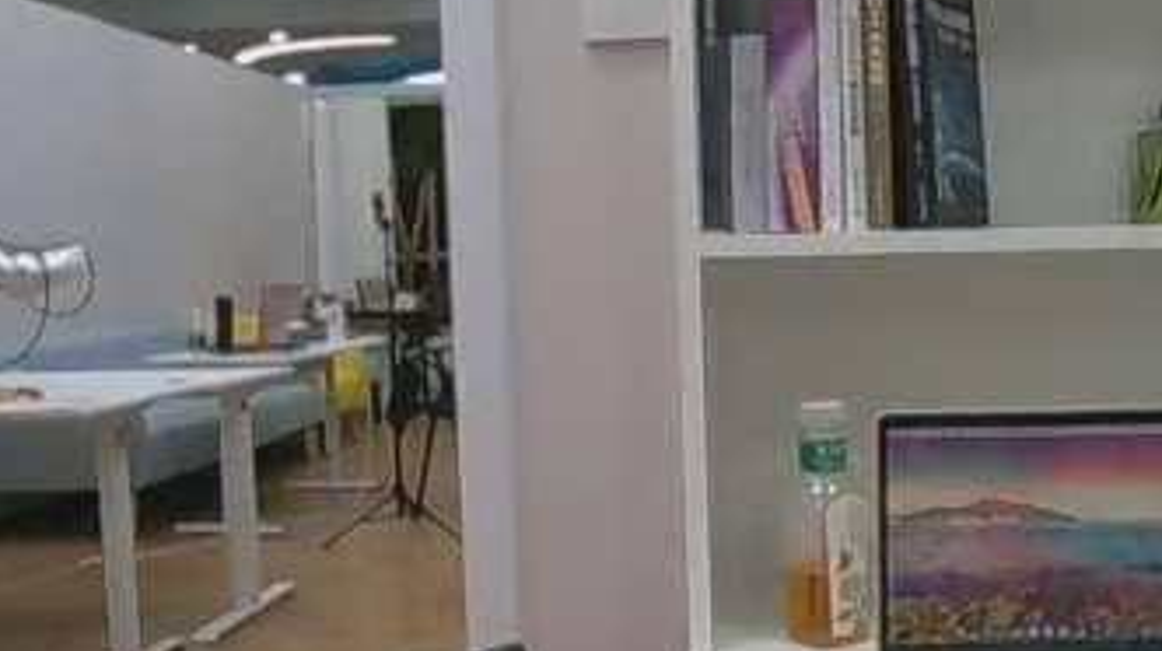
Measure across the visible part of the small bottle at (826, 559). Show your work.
Real size ≈ 19.9 cm
Edge pixels: (826, 404), (826, 645)
Size in the image = 645 - 404 = 241 px
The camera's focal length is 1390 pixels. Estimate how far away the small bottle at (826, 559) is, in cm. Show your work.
Depth = focal length × real size / size in the image = 1390 × 19.9 / 241 = 114.8 cm
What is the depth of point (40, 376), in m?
4.010
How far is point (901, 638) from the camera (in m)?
1.050
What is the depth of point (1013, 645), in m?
1.049
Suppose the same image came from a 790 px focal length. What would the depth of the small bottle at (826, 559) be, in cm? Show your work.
Depth = focal length × real size / size in the image = 790 × 19.9 / 241 = 65.2 cm
